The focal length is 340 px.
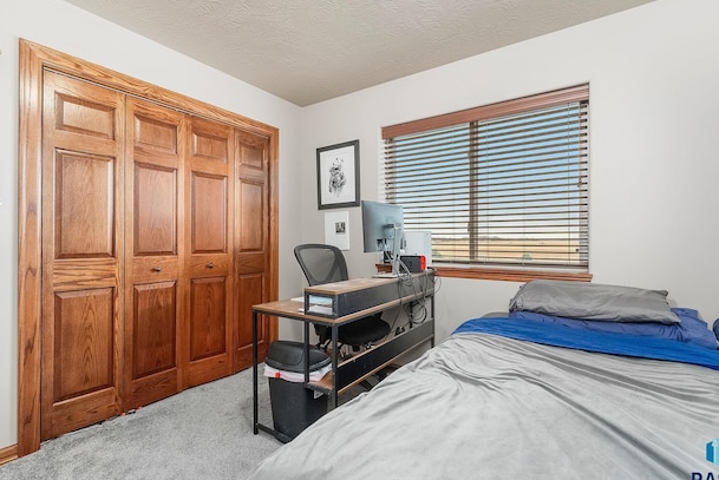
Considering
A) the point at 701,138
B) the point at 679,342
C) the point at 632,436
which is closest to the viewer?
the point at 632,436

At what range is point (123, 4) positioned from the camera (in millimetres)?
2172

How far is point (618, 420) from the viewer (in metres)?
0.86

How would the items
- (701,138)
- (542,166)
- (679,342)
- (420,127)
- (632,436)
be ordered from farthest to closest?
(420,127)
(542,166)
(701,138)
(679,342)
(632,436)

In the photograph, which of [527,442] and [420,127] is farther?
[420,127]

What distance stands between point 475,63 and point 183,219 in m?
2.70

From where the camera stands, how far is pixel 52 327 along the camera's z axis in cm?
211

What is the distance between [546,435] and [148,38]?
3.32 metres

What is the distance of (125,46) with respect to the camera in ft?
8.02

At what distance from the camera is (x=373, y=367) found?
2173 millimetres

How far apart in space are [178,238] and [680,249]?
349cm

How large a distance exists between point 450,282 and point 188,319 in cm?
220

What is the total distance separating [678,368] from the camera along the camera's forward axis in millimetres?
1265

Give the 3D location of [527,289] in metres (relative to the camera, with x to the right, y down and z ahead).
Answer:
(1.06, 0.31, 2.14)

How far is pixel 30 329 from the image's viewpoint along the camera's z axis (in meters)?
2.01

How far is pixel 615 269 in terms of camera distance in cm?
225

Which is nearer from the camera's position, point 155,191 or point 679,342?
point 679,342

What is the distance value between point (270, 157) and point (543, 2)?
101 inches

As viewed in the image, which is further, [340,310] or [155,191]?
[155,191]

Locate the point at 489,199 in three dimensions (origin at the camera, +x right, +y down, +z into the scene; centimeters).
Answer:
(108, -33, 279)

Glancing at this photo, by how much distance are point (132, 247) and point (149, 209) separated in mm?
305

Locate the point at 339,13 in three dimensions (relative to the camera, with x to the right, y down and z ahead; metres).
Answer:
(-0.13, -1.49, 2.23)

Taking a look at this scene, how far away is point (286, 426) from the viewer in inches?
80.9
